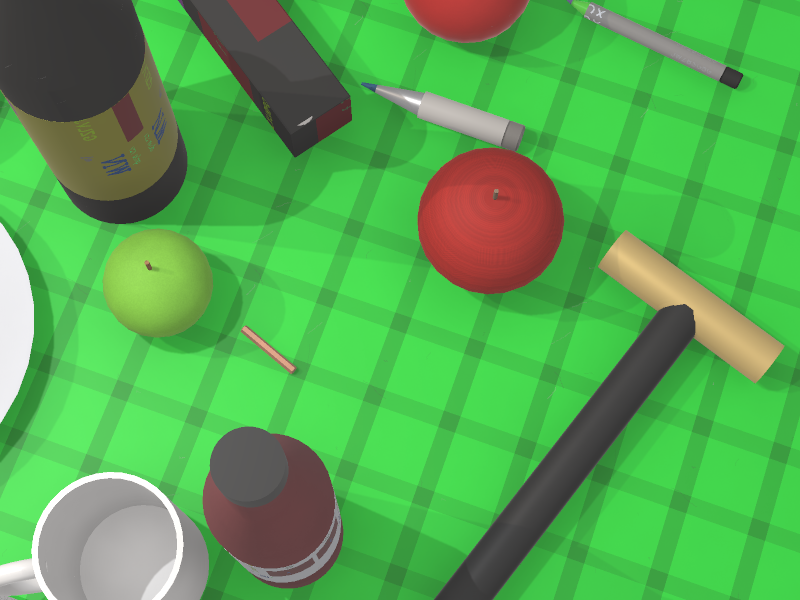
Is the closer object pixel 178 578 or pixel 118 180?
pixel 178 578

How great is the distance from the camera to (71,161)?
73.8cm

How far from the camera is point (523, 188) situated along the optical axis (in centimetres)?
76.0

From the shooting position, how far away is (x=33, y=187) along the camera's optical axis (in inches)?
32.94

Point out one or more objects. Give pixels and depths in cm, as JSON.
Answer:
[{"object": "marker", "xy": [455, 116], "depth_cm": 83.3}]

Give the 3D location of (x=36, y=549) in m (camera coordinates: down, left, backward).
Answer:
(0.120, 0.175, -0.680)

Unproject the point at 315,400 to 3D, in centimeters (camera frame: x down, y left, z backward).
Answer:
(5.7, 4.8, -80.1)

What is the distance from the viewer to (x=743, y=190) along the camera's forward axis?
838mm

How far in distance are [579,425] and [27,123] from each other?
33.3 centimetres

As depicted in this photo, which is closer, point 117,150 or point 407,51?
point 117,150

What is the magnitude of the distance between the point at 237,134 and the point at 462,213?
0.550 ft

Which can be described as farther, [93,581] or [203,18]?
[203,18]

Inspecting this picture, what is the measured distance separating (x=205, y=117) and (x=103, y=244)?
9.9cm

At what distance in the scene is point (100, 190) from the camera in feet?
2.55

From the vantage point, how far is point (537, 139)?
33.33 inches

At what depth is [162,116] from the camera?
2.476 feet

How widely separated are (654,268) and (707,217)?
0.06 m

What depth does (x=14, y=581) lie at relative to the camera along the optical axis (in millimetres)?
691
